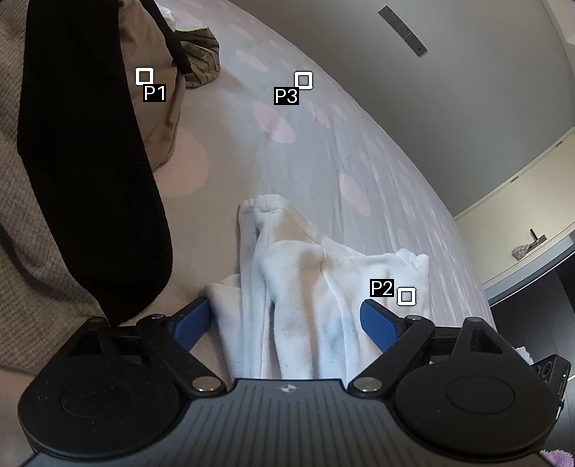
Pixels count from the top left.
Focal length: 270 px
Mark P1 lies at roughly 14.5 centimetres from the camera.
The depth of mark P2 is 22.7 centimetres.
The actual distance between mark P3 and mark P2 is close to 55.4 centimetres.
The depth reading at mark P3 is 57.9 centimetres.
